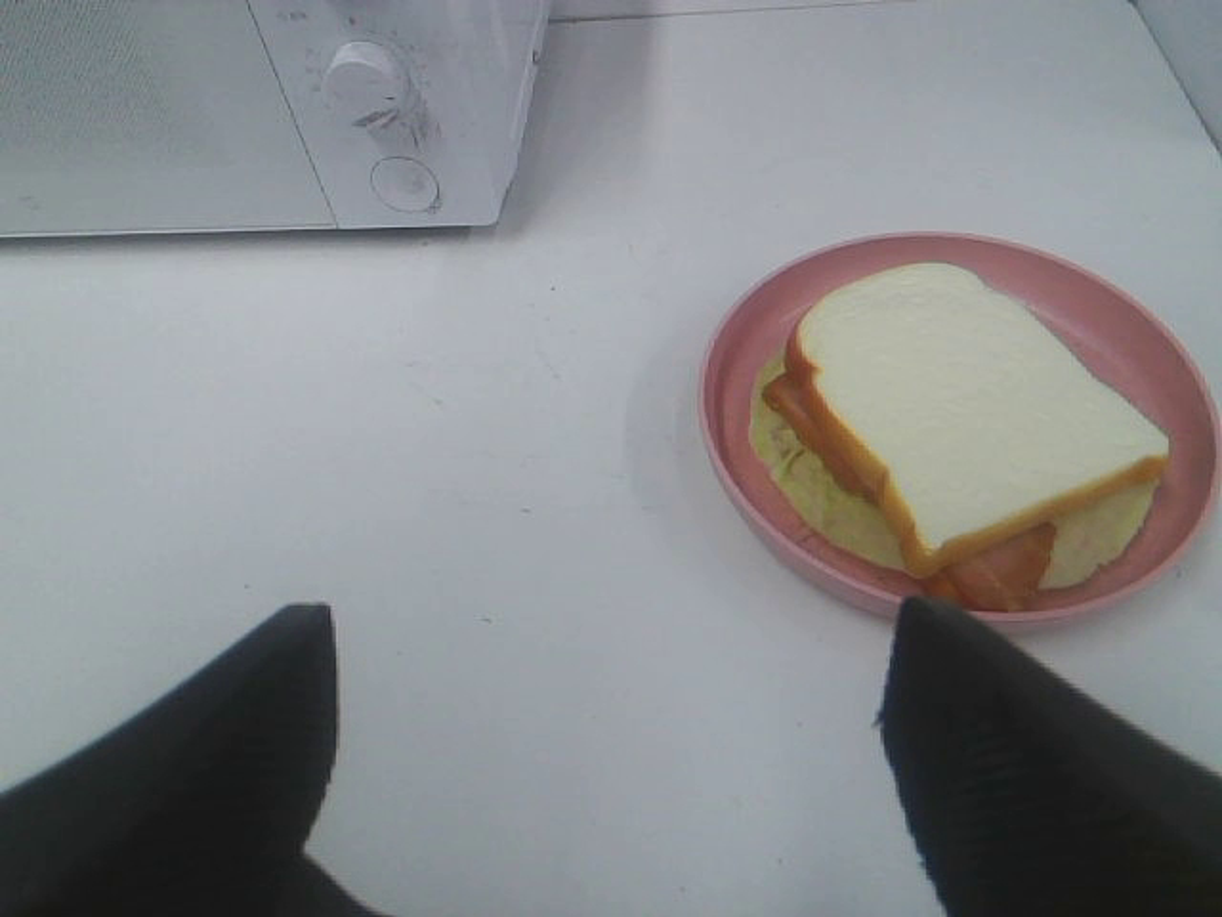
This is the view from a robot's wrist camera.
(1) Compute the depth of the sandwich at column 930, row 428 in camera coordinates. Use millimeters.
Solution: 370mm.
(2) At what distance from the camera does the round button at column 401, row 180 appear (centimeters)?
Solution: Its depth is about 50.8cm.
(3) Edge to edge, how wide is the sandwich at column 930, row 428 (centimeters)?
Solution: I'd say 15.0cm.
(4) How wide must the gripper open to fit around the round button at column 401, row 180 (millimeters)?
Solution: Roughly 35mm.
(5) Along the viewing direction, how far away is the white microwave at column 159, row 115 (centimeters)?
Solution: Maybe 48.6cm.
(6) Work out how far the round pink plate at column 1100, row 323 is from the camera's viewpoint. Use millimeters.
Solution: The depth is 440mm.
